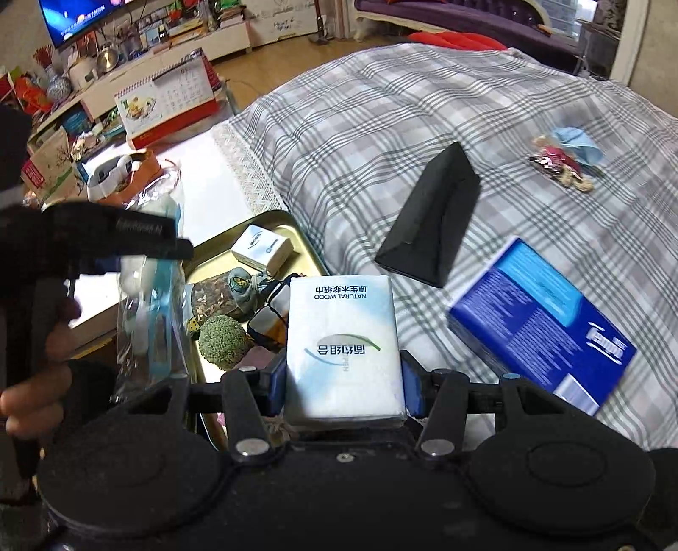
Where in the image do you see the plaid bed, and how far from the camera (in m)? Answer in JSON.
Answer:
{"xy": [382, 119], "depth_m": 0.452}

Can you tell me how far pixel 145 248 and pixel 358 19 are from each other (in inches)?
94.96

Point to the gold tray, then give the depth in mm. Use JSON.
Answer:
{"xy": [297, 223], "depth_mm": 423}

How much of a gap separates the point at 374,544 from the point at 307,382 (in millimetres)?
80

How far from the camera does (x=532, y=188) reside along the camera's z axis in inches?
13.96

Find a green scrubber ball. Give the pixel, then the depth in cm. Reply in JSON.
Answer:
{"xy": [223, 339], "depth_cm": 32.4}

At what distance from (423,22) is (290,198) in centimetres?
161.1

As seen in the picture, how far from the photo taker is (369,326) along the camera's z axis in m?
0.125

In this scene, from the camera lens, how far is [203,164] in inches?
23.95

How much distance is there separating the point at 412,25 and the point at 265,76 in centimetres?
94.0

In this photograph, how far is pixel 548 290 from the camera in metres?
0.216

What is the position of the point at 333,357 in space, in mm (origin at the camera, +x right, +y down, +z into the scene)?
(-5, 29, 118)

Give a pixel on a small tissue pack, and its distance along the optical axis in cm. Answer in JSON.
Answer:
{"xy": [263, 250], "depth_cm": 39.6}

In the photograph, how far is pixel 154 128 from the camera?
2.040 feet

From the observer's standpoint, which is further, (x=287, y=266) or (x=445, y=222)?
(x=287, y=266)

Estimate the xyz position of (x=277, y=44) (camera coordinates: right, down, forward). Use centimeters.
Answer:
(-57.7, -193.8, 204.4)

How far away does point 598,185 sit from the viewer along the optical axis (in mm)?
347

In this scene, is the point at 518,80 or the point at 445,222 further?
the point at 518,80

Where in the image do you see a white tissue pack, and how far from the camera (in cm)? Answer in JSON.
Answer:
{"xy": [341, 343], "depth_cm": 12.1}

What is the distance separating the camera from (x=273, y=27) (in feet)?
6.294

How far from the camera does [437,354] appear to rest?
0.861ft

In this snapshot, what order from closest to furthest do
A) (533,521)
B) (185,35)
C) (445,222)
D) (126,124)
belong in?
(533,521) → (445,222) → (126,124) → (185,35)
